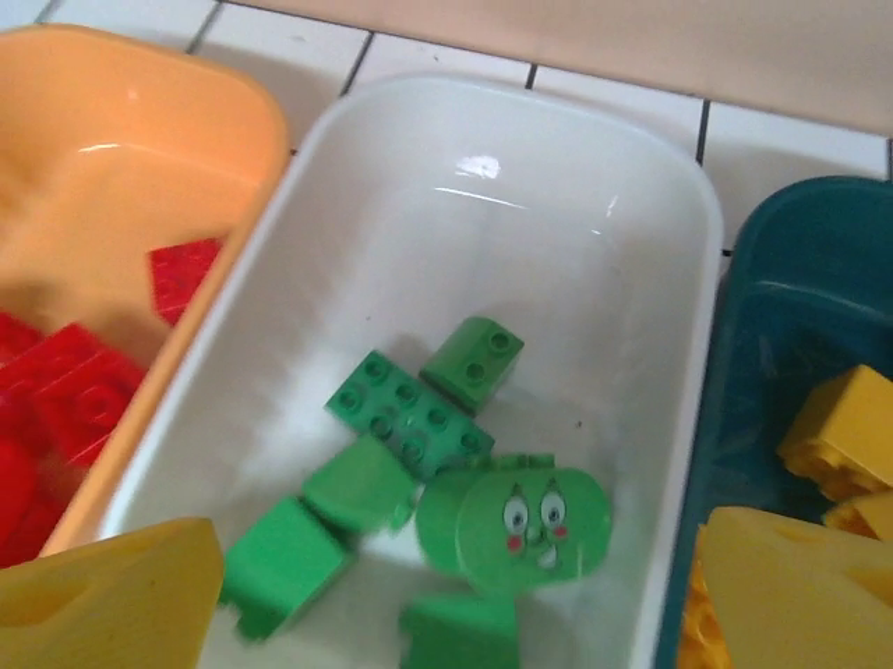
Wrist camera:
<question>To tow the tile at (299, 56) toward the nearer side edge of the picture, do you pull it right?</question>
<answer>No.</answer>
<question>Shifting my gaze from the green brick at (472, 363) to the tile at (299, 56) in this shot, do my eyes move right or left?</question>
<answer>Left.</answer>
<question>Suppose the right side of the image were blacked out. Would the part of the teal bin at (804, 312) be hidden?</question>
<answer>Yes.</answer>
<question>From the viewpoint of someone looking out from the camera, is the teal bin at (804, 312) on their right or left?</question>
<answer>Right.</answer>
